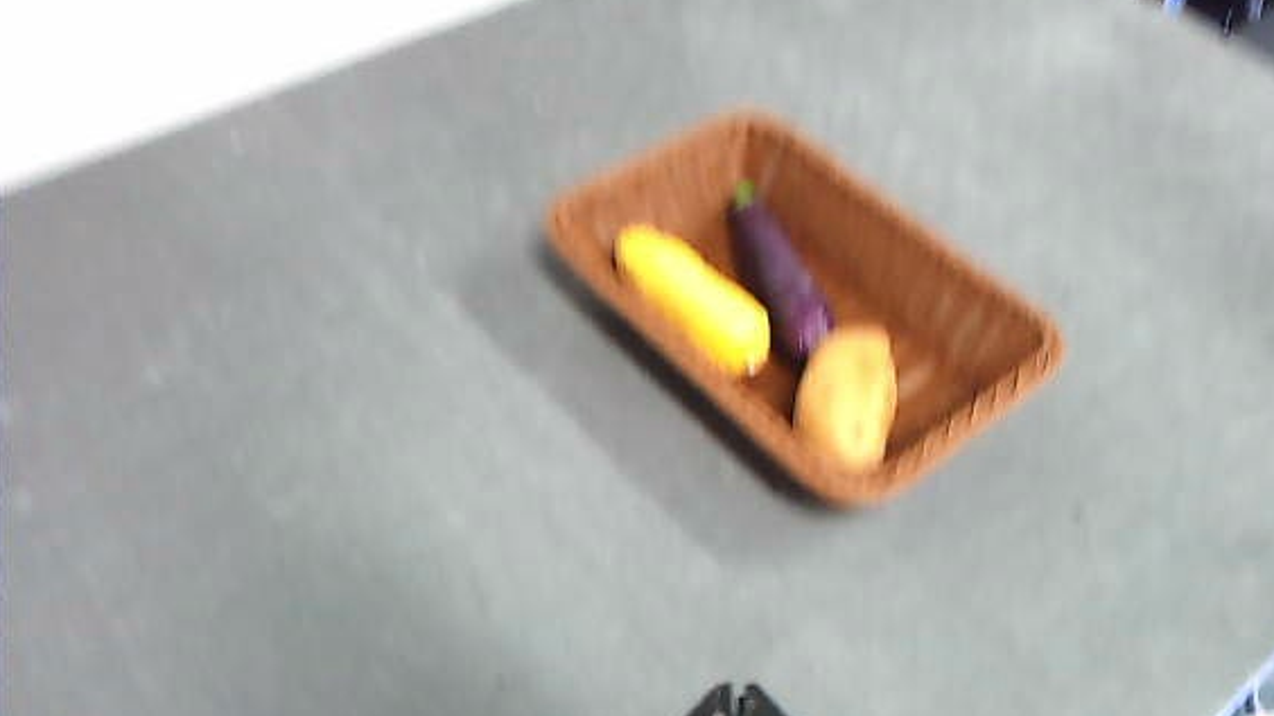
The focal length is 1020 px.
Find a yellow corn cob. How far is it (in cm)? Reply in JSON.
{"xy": [714, 312], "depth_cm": 62.5}
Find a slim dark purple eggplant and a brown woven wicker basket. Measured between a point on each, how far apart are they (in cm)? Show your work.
Slim dark purple eggplant: pixel (771, 267), depth ≈ 68.1 cm
Brown woven wicker basket: pixel (976, 346), depth ≈ 63.6 cm
Gap across the image ≈ 13.9 cm
Depth gap = 68.1 - 63.6 = 4.5 cm
Total distance = sqrt(gap across the image^2 + depth gap^2) = sqrt(13.9^2 + 4.5^2) = 14.6 cm
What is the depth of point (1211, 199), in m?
0.781
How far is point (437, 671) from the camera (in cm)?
52.8
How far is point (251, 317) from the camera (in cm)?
66.2
